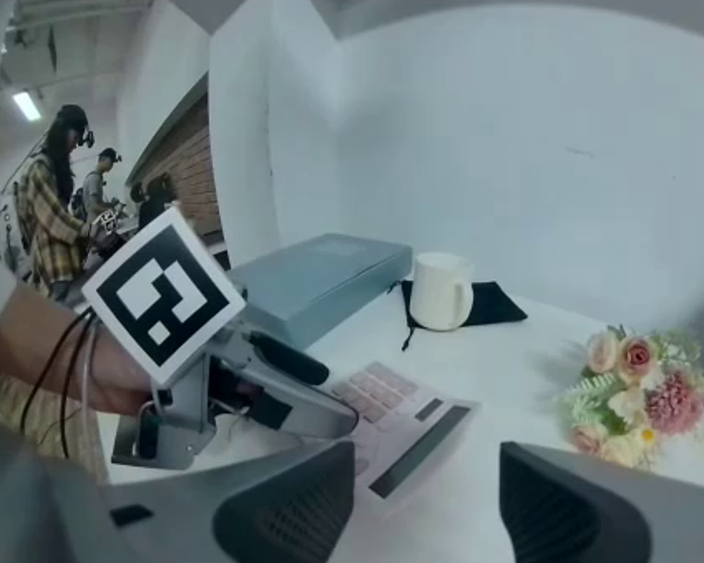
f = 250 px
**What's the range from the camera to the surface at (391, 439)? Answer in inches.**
Roughly 7.7 in.

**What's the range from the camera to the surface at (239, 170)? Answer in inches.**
Roughly 27.4 in.

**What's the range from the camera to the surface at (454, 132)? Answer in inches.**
Roughly 17.6 in.

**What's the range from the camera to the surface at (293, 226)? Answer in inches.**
Roughly 25.9 in.

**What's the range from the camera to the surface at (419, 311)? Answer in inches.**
Roughly 13.1 in.

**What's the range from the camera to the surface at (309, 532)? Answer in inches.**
Roughly 2.3 in.

